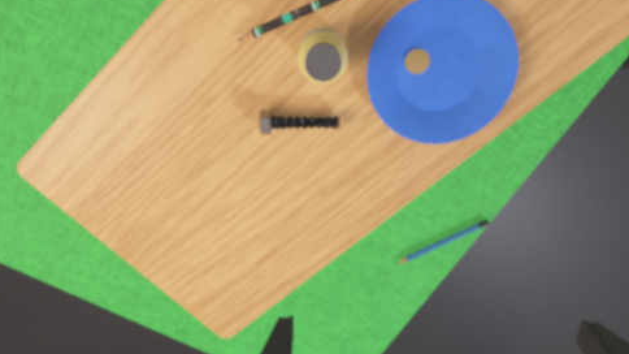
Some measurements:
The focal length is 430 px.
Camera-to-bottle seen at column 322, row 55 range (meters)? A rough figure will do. 0.34 m
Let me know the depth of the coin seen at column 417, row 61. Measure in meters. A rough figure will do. 0.43 m
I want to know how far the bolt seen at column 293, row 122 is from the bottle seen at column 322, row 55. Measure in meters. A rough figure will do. 0.12 m
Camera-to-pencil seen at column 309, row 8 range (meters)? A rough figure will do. 0.41 m
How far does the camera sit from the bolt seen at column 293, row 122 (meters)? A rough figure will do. 0.45 m
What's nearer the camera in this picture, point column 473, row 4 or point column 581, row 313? point column 473, row 4
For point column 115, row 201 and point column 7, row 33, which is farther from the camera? point column 115, row 201
